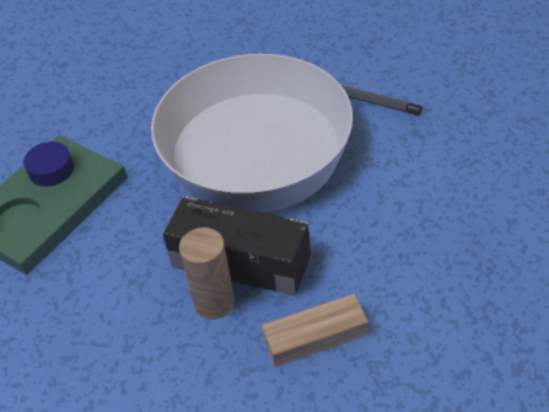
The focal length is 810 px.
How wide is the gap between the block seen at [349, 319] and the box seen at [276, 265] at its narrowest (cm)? 2 cm.
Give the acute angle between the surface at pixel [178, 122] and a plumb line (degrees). 20°.
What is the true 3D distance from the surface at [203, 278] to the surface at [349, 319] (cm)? 8 cm.
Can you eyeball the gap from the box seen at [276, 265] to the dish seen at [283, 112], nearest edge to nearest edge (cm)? 1 cm.
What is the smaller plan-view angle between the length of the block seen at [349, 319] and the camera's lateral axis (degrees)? 19°.
